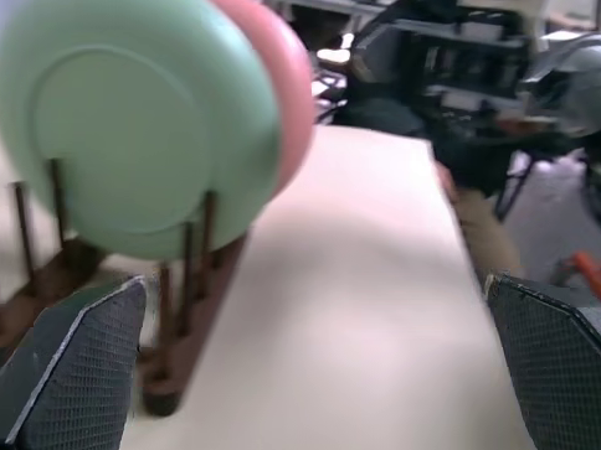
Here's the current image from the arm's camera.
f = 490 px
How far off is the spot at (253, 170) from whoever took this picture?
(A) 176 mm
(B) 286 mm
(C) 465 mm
(B) 286 mm
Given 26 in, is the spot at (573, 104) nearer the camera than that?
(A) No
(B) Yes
(B) Yes
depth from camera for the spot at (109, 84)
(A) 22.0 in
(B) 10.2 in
(B) 10.2 in
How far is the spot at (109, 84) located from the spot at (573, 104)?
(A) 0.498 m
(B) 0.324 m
(B) 0.324 m
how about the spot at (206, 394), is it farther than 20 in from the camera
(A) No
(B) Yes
(A) No
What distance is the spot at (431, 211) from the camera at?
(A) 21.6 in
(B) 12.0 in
(A) 21.6 in
